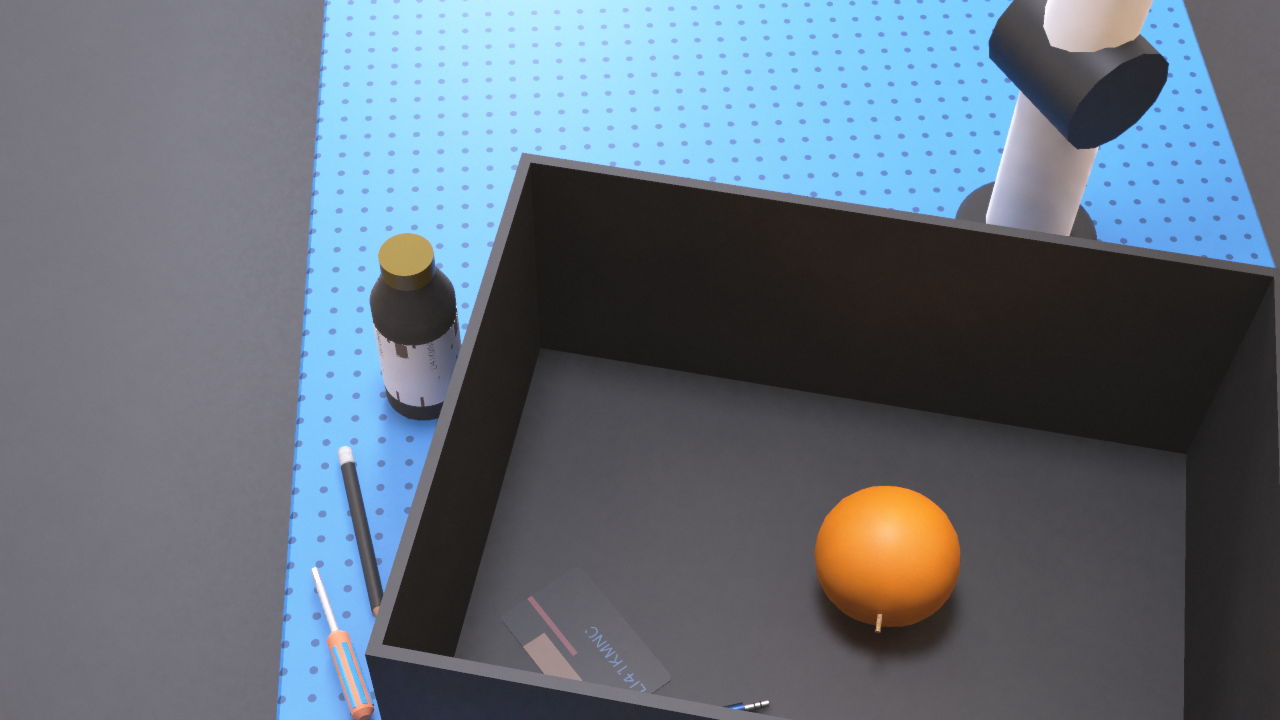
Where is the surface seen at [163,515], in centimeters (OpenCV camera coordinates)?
(-47.8, 15.6, 175.2)

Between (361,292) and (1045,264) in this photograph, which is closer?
(1045,264)

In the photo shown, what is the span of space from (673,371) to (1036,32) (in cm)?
28.9

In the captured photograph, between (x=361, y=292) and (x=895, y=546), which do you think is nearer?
(x=895, y=546)

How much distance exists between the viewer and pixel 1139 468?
101.8cm

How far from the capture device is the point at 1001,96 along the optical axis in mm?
1197

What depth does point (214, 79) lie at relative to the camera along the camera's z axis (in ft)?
6.914

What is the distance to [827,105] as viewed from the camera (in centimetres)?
119.0

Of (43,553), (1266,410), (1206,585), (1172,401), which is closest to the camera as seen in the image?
(1266,410)

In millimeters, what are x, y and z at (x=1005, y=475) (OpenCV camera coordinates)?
(212, 67, 1014)

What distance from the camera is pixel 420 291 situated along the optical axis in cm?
95.2

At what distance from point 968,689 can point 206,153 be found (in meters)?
1.361

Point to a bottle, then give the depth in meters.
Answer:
(414,326), 0.962 meters

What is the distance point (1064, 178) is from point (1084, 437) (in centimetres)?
15.3

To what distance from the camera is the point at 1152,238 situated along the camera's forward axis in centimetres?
112.5

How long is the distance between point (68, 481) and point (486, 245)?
84.1cm

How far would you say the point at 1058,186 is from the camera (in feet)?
3.326

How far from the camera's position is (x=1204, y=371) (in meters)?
0.960
